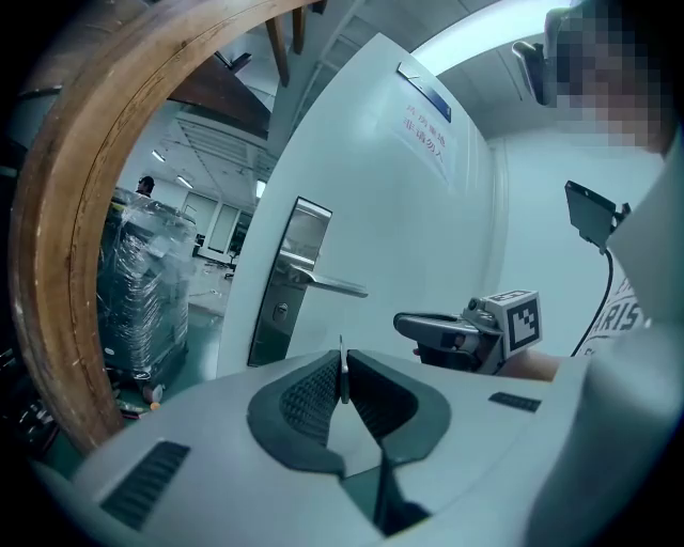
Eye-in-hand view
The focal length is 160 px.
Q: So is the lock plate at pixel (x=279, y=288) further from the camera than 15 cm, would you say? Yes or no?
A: yes
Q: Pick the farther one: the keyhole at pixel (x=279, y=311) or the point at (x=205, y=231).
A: the point at (x=205, y=231)
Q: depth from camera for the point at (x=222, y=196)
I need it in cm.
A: 359.0 cm
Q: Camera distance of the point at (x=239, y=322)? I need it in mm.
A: 252 mm
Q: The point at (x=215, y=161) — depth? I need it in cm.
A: 223.3 cm
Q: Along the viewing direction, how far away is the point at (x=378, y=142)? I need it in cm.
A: 31.6 cm
